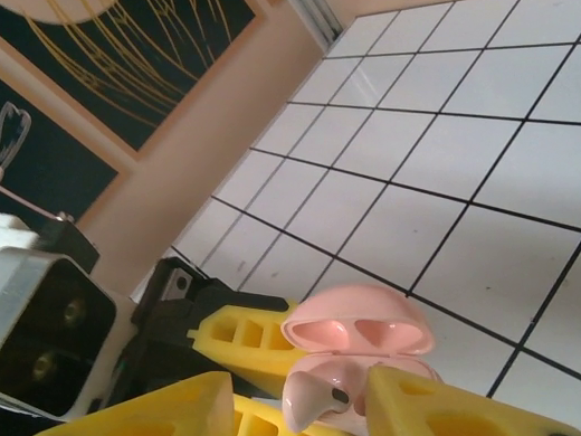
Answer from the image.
Prompt: When you look at this picture and think about how far things are from the camera, which would you say is nearer, the spot at pixel (495, 126) or the spot at pixel (136, 101)?
Response: spot at pixel (495, 126)

Prompt: What is the distance between the camera and the spot at pixel (220, 378)? Give it in cm. Number only.
Response: 8.4

Prompt: The spot at pixel (332, 92) vs the spot at pixel (579, 34): how much deeper into the scene is the first? Give it in cm. Number only.
Response: 22.9

